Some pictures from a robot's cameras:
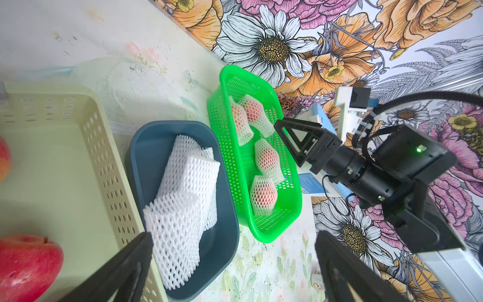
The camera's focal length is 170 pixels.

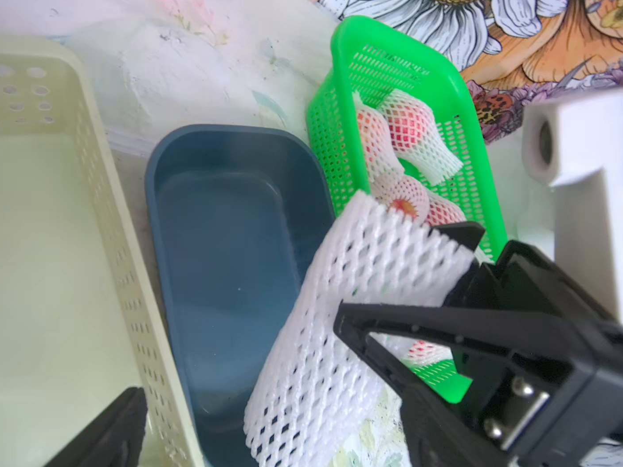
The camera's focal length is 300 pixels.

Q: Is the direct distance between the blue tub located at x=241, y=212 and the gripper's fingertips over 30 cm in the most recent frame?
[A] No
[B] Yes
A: [A]
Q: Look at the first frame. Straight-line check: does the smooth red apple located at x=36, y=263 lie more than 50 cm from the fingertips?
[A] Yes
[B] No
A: [B]
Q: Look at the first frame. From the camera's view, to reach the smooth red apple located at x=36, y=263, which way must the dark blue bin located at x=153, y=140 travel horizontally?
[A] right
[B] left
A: [B]
